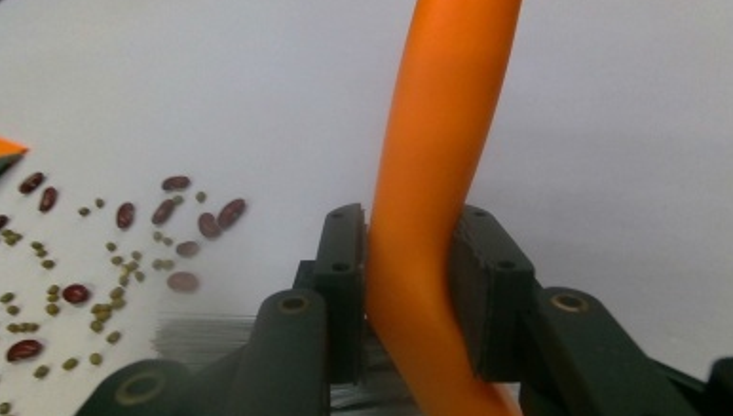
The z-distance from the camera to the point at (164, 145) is 25 cm.
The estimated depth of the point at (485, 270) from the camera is 7 cm.
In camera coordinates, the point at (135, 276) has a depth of 19 cm.
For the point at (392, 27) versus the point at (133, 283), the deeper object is the point at (392, 27).
